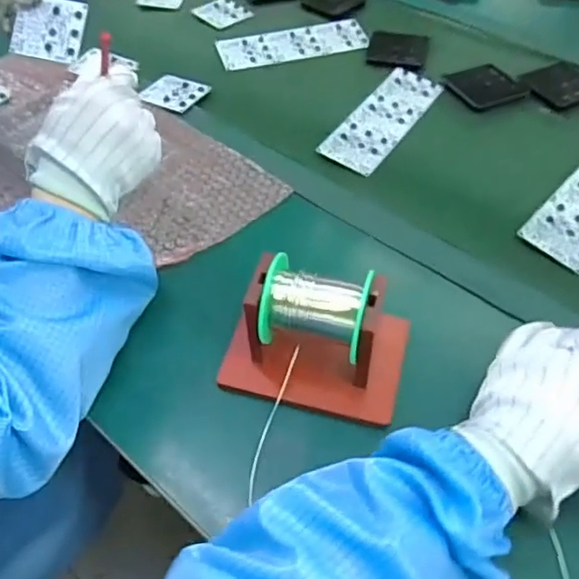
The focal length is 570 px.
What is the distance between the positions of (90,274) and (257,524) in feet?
0.78

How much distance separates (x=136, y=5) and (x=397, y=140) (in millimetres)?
528

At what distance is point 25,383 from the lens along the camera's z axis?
401mm

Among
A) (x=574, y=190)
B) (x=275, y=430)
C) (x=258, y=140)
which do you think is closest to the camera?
(x=275, y=430)

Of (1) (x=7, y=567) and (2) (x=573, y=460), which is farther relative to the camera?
(1) (x=7, y=567)

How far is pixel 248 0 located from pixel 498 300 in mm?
683

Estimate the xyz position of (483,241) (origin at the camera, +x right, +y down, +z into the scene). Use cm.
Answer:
(18.9, -4.7, 55.8)

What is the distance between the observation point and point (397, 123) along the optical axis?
0.69m

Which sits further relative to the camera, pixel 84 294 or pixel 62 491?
pixel 62 491

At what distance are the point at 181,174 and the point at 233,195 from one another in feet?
0.23

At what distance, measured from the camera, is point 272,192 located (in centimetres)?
60.1

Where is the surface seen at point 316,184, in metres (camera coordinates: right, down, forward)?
(0.029, -0.112, 0.615)

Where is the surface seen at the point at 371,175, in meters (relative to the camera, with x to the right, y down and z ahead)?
(0.091, -0.126, 0.629)

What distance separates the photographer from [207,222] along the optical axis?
578 mm

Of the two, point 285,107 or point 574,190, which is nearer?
point 574,190

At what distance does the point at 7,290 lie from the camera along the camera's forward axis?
0.42 metres

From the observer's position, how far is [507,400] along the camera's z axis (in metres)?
0.38

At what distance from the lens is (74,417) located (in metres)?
0.42

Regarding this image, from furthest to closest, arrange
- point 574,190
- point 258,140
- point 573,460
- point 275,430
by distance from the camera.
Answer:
1. point 258,140
2. point 574,190
3. point 275,430
4. point 573,460

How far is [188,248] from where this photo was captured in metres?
0.56

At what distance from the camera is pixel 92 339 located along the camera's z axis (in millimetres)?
435

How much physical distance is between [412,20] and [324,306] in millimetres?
630

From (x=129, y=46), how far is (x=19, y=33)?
226mm
